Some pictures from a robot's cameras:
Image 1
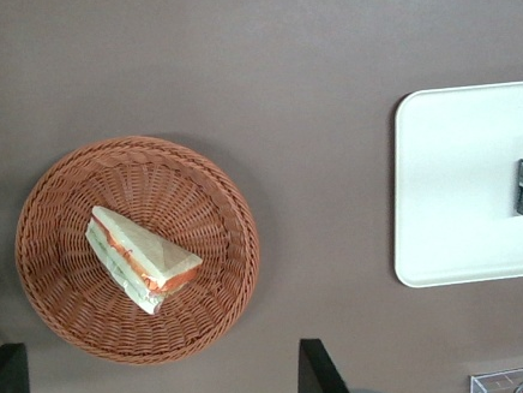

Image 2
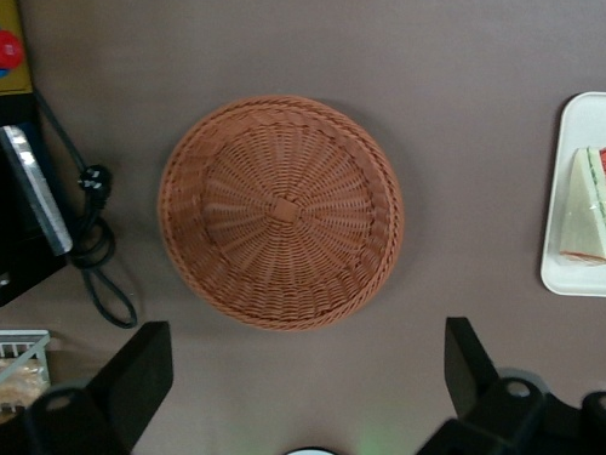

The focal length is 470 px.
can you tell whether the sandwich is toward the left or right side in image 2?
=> Right
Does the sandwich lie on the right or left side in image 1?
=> Left
